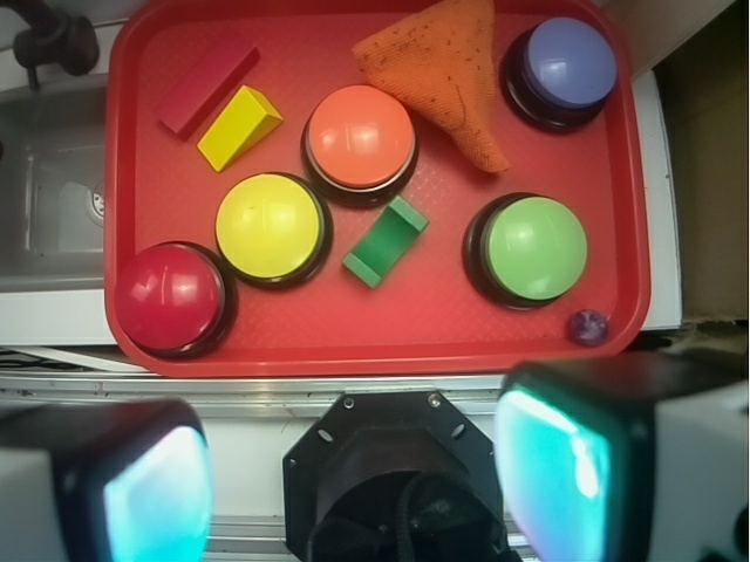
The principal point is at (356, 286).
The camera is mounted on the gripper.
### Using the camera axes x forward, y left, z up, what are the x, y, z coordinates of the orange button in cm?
(26.0, -0.2, 10.1)

